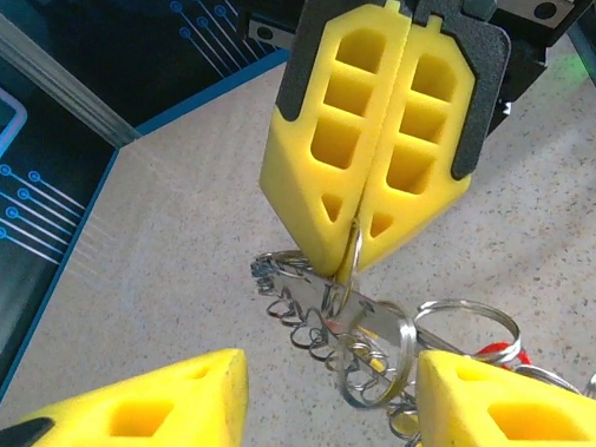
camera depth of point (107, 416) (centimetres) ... 7.0
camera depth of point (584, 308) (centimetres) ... 26.3
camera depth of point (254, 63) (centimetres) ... 75.1
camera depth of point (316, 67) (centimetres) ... 10.5
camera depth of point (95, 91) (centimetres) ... 83.5
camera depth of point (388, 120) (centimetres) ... 10.6
